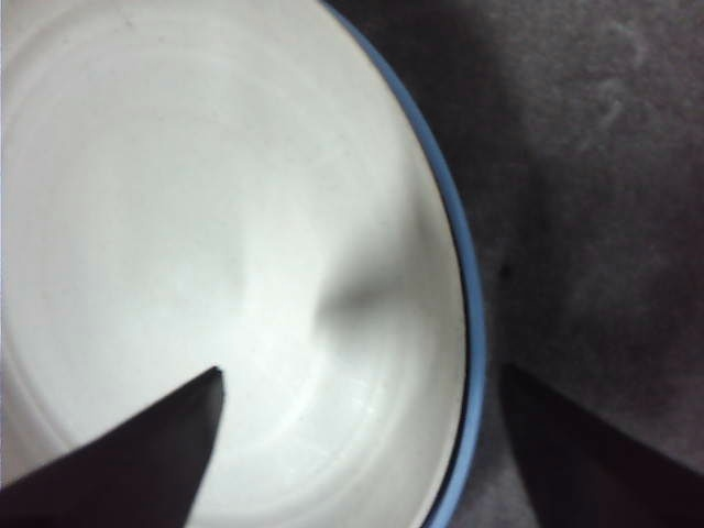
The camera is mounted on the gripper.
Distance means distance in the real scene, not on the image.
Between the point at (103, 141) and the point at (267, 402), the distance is 4.1 inches.
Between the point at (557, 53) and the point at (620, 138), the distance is 1.0 inches.
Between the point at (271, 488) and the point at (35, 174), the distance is 5.6 inches.
